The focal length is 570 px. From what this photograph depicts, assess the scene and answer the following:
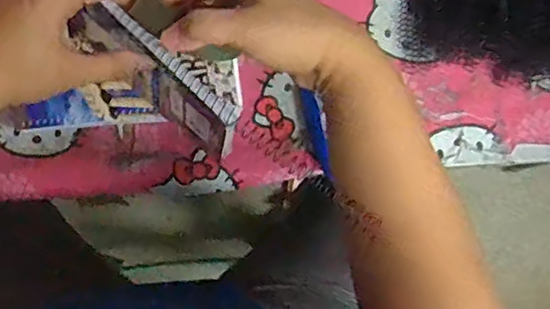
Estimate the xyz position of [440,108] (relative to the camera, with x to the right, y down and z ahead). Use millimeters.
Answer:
(156, -46, 554)

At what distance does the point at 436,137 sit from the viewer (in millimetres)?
552

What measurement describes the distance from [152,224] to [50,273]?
1.789ft

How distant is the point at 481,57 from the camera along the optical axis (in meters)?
0.557

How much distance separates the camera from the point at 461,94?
556mm

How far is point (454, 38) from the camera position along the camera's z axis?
21.38 inches

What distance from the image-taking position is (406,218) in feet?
1.162

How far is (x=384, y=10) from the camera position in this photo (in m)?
0.563

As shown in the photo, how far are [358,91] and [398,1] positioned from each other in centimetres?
25.3

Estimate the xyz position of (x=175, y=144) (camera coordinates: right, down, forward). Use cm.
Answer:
(-9.6, -1.0, 53.5)

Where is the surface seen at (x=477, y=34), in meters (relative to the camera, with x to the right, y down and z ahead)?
(0.189, -0.114, 0.543)

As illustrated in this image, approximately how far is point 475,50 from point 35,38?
1.324 ft

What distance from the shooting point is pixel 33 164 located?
20.25 inches

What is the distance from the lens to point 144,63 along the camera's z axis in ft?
1.214

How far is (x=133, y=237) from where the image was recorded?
3.653ft

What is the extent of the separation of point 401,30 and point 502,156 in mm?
151

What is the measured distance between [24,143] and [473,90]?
1.409 feet
